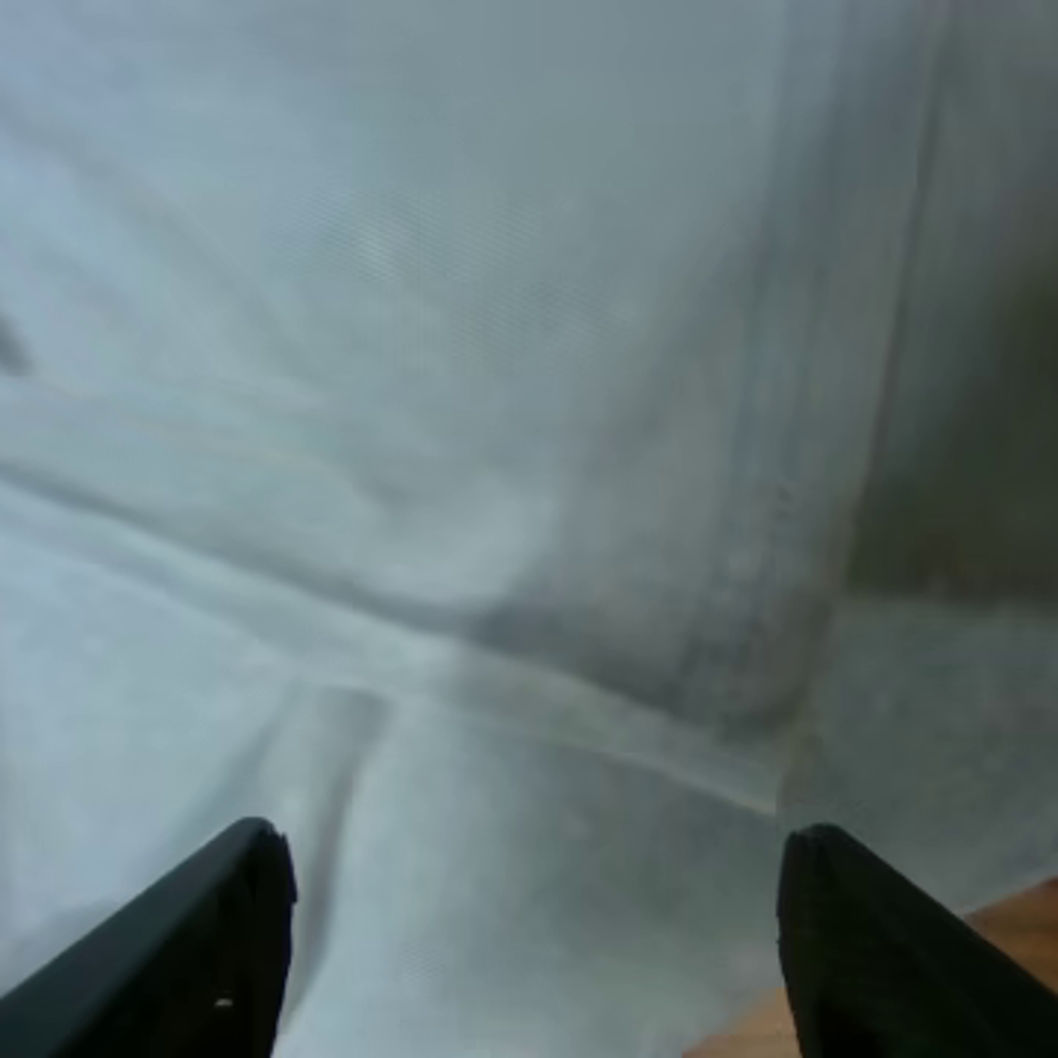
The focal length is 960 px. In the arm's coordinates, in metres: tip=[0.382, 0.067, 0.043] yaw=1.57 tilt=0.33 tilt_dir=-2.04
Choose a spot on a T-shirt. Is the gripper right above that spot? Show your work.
T-shirt: at (289, 386)
Where the gripper would land: (632, 672)
Gap right in the image ≈ -0.055 m
Gap up in the image ≈ 0.039 m
Image right, in the arm's axes = (cos(yaw), sin(yaw)) = (cos(1.57), sin(1.57)) = (0.001, 1.000)
Image up, in the arm's axes = (-sin(yaw), cos(yaw)) = (-1.000, 0.001)
Move = gap right × image right + gap up × image up = -0.055 × (0.001, 1.000) + 0.039 × (-1.000, 0.001) = (-0.039, -0.055) m
New position = tip + move = (0.382, 0.067) + (-0.039, -0.055) = (0.343, 0.012) m
Length of the move = √((-0.039)² + (-0.055)²) = 0.067 m
Lined up (within 0.02 m)? 0.067 ≥ 0.02, so no
